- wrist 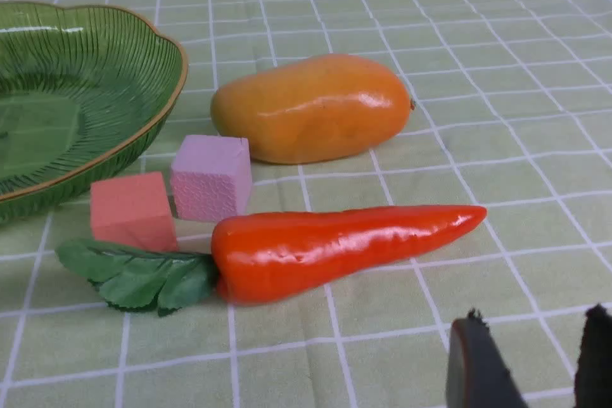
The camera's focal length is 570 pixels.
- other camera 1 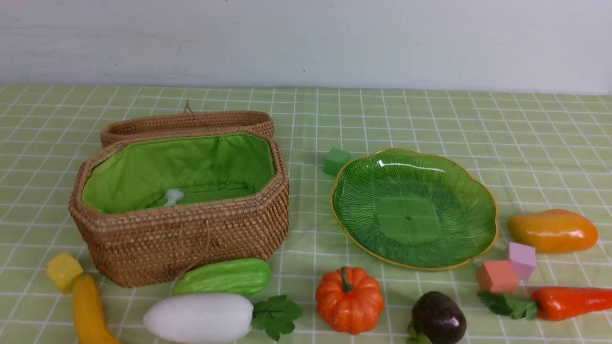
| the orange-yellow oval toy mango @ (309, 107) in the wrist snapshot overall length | 12.0 cm. |
